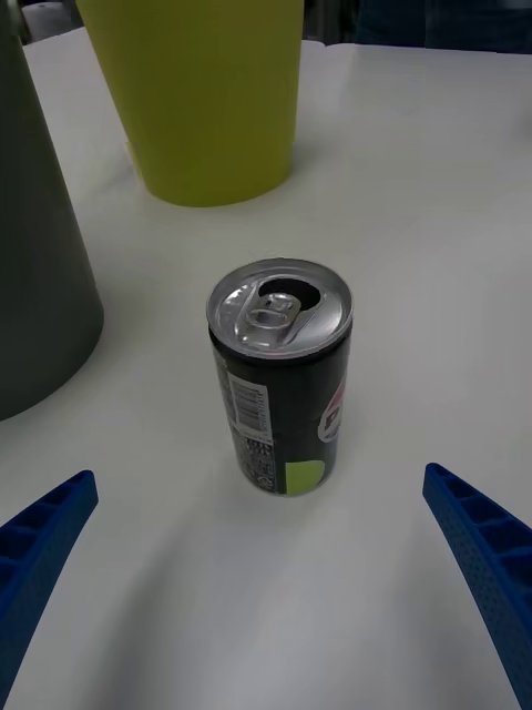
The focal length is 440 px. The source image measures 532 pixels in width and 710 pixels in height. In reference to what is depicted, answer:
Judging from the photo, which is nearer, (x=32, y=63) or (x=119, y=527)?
(x=119, y=527)

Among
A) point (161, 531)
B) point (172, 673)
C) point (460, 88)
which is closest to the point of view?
point (172, 673)

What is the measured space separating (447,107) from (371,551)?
21.44 inches

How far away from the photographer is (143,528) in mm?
209

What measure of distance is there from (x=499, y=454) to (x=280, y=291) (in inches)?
5.80

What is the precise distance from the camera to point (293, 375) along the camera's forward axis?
5.75 inches

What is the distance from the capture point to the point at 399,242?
0.348 metres

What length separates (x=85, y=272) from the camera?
276mm

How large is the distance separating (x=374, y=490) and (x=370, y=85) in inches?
23.22

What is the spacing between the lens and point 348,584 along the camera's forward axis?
0.186 m

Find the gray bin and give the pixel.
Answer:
[33,256]

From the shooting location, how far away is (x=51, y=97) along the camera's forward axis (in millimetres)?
659

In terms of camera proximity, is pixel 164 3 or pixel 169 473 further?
pixel 164 3

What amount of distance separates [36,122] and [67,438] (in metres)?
0.165

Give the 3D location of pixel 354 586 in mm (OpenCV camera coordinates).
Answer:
(38, 98, 185)

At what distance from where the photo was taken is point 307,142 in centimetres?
48.5

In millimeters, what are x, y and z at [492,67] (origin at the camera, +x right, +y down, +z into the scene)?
(324, -412, 613)

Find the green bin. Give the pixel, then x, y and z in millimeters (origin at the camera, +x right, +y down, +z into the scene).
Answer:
(200,101), at (-50, -198, 334)

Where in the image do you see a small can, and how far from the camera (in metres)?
(280, 377), 0.146 metres

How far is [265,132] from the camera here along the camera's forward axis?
37.3 centimetres
